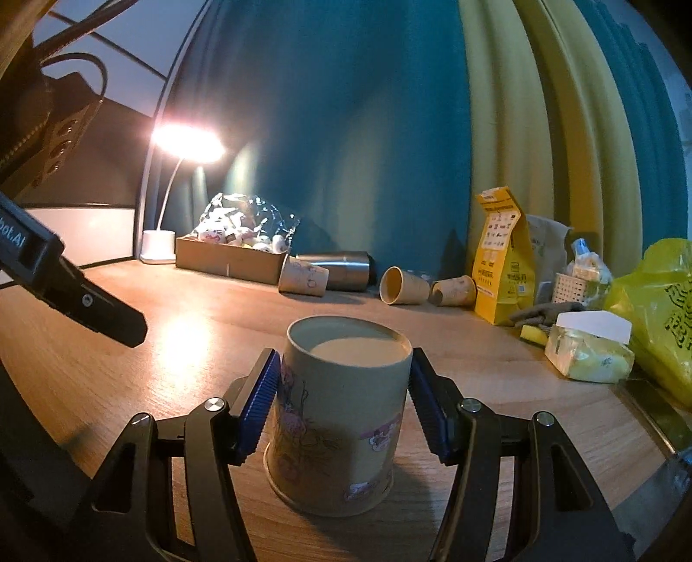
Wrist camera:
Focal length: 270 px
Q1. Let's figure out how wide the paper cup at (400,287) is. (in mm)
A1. 62 mm.

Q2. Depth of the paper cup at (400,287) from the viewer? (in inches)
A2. 20.5 in.

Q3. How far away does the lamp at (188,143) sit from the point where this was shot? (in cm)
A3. 50.0 cm.

